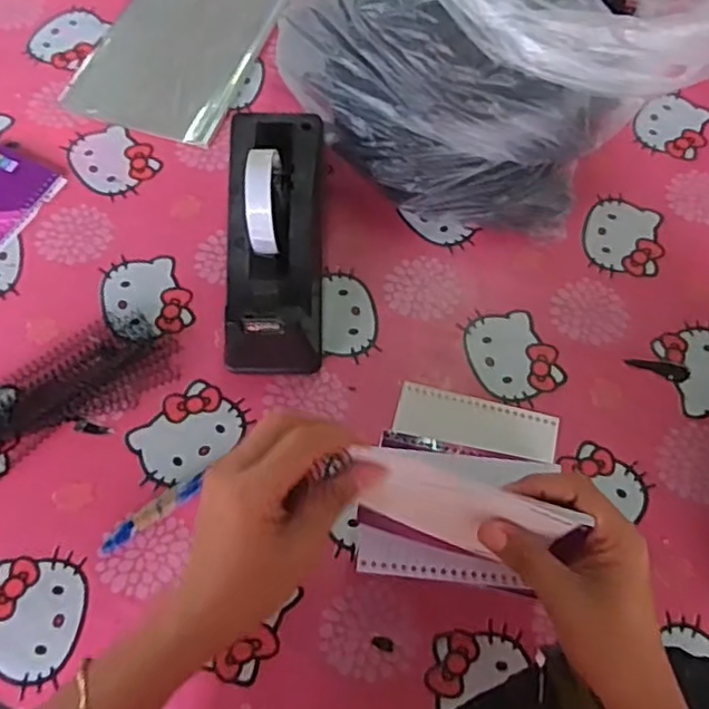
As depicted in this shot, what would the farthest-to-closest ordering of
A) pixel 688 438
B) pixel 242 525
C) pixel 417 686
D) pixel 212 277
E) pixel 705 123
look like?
1. pixel 705 123
2. pixel 212 277
3. pixel 688 438
4. pixel 417 686
5. pixel 242 525

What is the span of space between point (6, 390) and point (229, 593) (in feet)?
1.079

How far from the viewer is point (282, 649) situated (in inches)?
20.00

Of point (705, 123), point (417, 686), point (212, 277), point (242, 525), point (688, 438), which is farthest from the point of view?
point (705, 123)

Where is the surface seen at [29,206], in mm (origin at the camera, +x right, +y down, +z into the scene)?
(-303, -141, 653)

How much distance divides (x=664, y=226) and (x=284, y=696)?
1.701 feet

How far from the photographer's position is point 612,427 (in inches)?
22.20

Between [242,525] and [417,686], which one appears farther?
[417,686]

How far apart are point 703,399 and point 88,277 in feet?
1.804

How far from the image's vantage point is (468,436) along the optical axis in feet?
1.841

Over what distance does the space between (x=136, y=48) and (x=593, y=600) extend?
689 millimetres

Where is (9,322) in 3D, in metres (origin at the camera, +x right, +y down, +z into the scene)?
(-0.297, -0.030, 0.609)

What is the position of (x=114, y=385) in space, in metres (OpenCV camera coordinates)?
(-0.198, 0.023, 0.582)

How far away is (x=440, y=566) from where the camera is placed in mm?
449

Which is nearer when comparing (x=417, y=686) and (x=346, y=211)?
(x=417, y=686)

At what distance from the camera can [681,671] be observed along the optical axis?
19.71 inches

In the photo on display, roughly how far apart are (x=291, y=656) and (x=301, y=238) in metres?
0.311

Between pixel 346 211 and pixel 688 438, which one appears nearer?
pixel 688 438

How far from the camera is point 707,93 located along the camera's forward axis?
2.299ft

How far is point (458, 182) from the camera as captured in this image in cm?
59.2

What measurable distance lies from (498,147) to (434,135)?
5.7 centimetres

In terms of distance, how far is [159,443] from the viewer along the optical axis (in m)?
0.566

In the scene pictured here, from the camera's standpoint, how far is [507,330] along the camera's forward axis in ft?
1.953
